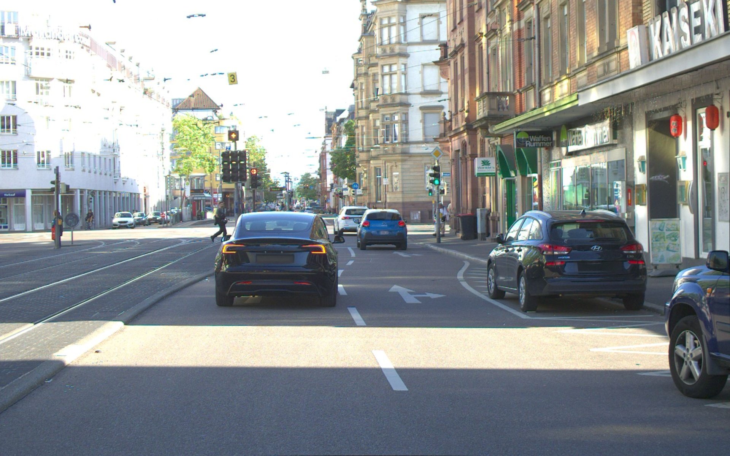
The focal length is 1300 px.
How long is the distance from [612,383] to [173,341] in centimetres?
547

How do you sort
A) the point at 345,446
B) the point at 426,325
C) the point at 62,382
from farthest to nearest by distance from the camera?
the point at 426,325 > the point at 62,382 > the point at 345,446

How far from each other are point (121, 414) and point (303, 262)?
8847 millimetres

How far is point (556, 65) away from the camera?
4035cm

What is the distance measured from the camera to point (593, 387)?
1154cm

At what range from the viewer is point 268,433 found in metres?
8.97

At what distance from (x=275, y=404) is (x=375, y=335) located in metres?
5.65

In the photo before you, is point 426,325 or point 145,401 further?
point 426,325

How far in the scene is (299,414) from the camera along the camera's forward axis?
32.5 feet

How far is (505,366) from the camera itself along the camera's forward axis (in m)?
12.8

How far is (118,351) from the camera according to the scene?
45.0 feet

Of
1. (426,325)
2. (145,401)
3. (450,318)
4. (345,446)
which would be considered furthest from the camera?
(450,318)

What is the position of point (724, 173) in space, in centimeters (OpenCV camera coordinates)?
(662, -90, 2384)

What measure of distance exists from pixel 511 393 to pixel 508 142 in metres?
38.8

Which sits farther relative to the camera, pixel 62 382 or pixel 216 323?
pixel 216 323

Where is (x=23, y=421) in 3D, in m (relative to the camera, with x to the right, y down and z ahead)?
(-2.43, 1.41, 9.33)

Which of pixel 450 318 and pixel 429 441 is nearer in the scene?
pixel 429 441

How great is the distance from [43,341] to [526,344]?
17.7 feet

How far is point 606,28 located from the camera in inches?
1285

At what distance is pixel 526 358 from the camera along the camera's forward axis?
1350cm

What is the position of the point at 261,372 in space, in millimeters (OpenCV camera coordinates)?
(-950, 1386, 12168)

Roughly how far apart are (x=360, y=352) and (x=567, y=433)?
5.00 m

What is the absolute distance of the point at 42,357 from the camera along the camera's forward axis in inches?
502
